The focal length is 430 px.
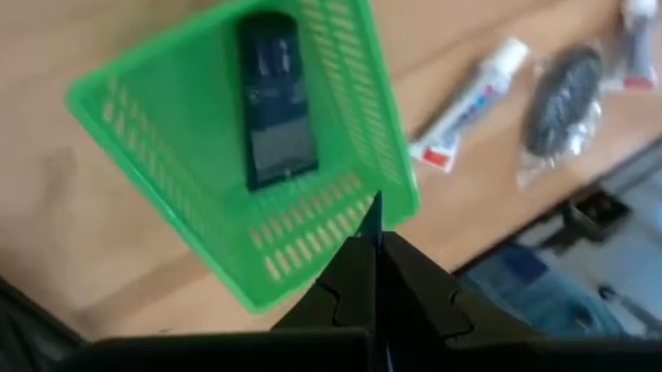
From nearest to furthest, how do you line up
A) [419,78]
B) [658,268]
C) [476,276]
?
1. [419,78]
2. [476,276]
3. [658,268]

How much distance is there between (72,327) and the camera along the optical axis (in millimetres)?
265

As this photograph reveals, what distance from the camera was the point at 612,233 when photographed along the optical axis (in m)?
0.41

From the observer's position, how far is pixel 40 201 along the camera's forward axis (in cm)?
21.3

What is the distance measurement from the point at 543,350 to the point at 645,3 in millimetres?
369

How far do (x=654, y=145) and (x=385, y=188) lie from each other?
40.3cm

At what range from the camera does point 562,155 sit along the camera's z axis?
0.40 meters

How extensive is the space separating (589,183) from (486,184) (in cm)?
16.2

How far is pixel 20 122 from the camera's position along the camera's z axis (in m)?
0.19

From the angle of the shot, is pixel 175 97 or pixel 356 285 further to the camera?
pixel 175 97

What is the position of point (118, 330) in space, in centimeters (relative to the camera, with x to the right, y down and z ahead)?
(-13.9, 9.5, 28.2)

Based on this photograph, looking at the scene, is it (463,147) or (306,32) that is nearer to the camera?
(306,32)

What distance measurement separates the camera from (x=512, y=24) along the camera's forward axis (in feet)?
0.93

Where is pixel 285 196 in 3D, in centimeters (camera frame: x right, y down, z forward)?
(-2.8, 0.6, 26.4)

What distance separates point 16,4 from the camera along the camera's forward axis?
16.6 centimetres

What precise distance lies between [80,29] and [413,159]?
220 mm

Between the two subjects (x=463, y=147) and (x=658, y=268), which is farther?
(x=658, y=268)

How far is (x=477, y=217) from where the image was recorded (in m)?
0.39

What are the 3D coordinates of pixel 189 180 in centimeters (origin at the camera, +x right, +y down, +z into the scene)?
(-7.4, -0.3, 22.4)

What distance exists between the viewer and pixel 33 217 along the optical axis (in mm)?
216

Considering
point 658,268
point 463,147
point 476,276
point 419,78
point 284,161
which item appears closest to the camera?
point 284,161

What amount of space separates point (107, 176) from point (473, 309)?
20.9 cm

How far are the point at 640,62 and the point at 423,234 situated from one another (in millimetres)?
221
